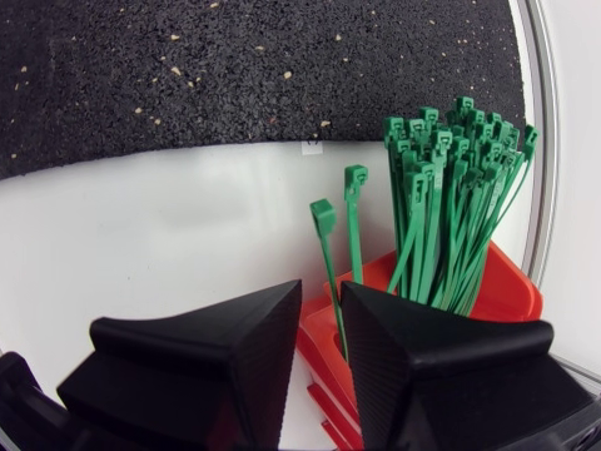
Measured from the camera, the point at column 248, row 115 is 15 centimetres away.
The distance between the lens and the point at column 495, row 63 is 23 centimetres.
In this image, the depth of the point at column 540, row 125 is roughly 31 centimetres.
